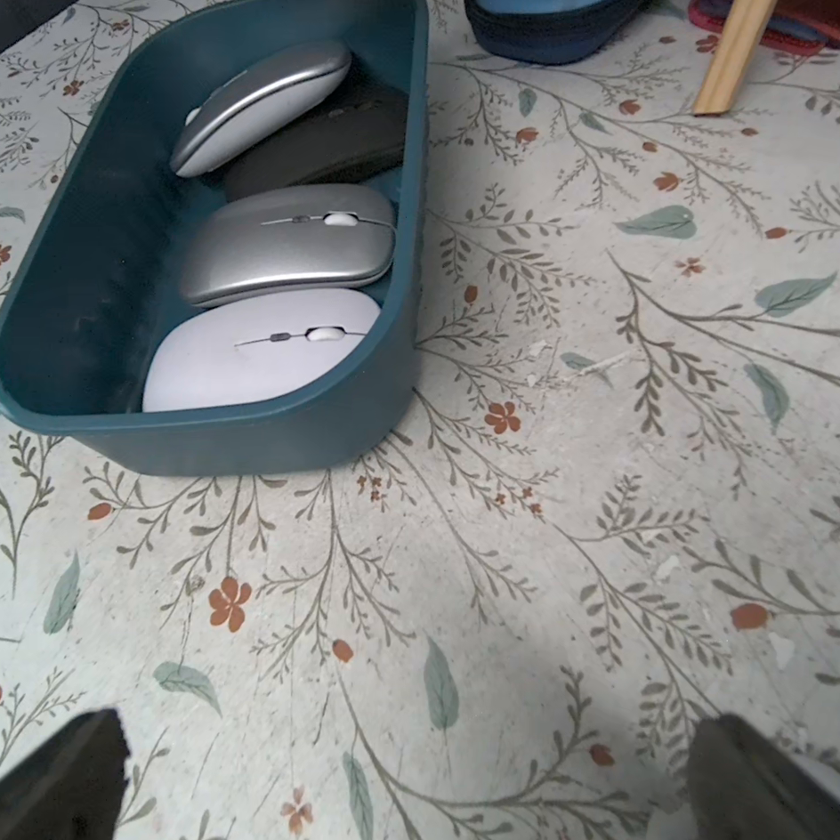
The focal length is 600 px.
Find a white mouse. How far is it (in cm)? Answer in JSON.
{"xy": [293, 78], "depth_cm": 29.0}
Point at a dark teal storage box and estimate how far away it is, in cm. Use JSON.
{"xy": [92, 309], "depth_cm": 26.9}
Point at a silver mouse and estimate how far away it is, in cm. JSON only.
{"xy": [310, 234], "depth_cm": 26.9}
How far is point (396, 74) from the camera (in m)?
0.320
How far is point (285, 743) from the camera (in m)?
0.195
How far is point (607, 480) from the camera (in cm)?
21.4
